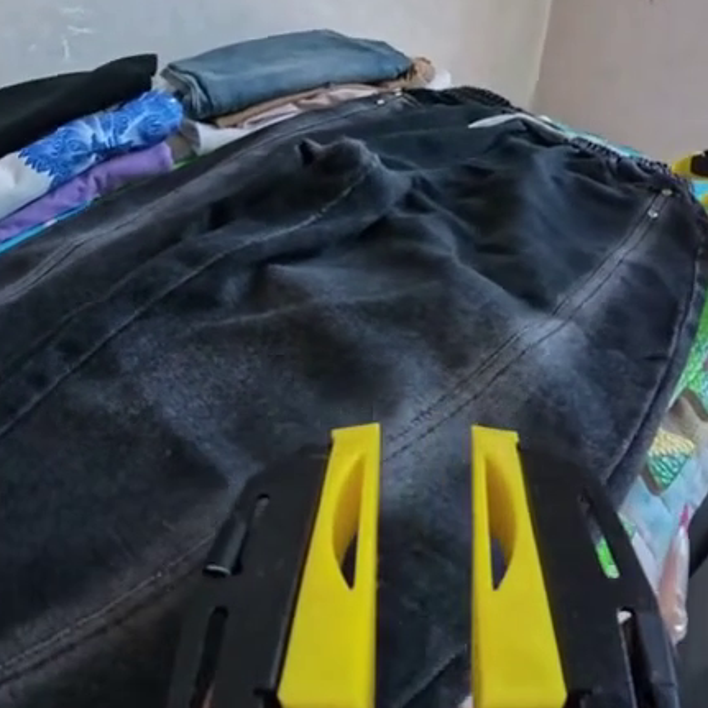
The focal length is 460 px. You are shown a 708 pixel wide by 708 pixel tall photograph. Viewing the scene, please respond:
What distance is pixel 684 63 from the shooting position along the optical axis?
1263 millimetres

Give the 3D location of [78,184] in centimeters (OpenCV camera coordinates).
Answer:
(-43.6, -27.2, 64.7)

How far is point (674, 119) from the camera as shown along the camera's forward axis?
54.92 inches

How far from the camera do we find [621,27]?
4.483ft

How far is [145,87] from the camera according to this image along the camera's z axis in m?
0.662

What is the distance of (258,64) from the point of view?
2.732 ft

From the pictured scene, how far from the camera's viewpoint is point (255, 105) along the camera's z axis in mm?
786

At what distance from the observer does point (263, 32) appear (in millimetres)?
1090

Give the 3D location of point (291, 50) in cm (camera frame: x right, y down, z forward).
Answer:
(-15.3, -65.2, 89.3)

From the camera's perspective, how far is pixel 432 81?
91.0cm

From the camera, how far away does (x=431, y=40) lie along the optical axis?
4.579ft
